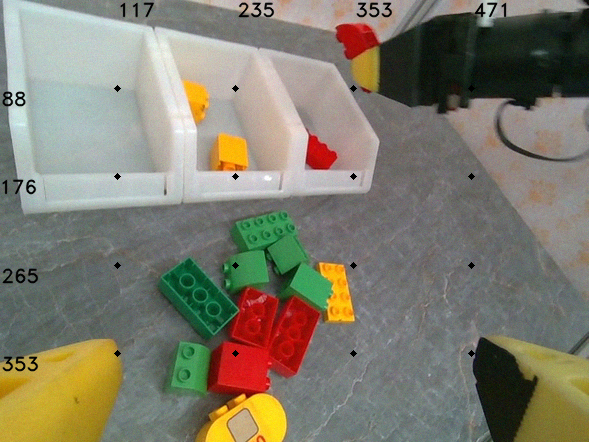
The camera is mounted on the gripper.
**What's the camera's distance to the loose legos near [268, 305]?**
32.9 cm

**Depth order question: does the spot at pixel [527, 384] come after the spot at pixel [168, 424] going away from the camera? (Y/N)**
N

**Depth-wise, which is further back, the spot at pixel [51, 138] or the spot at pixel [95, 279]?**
the spot at pixel [51, 138]

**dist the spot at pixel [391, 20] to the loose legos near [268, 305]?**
78.9 cm

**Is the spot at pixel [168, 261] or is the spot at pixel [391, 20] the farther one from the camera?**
the spot at pixel [391, 20]

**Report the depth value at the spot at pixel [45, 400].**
6.9 cm

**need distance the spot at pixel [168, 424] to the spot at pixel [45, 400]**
22.5 cm

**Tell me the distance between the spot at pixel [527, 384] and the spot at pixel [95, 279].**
29.9 cm

